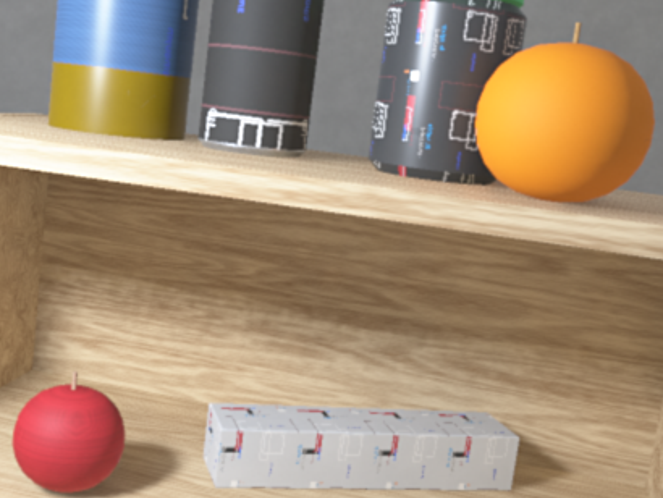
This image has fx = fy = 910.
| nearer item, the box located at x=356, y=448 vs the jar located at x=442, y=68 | the jar |
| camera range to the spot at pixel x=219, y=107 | 52.2 centimetres |
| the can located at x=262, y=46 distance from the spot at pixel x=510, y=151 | 16.2 centimetres |
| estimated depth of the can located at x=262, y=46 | 51.0 centimetres |
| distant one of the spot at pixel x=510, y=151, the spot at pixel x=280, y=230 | the spot at pixel x=280, y=230 |
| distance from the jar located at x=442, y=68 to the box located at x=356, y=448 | 24.0 centimetres |
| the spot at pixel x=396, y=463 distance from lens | 58.1 centimetres |
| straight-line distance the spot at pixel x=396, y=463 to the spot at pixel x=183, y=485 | 13.5 centimetres |
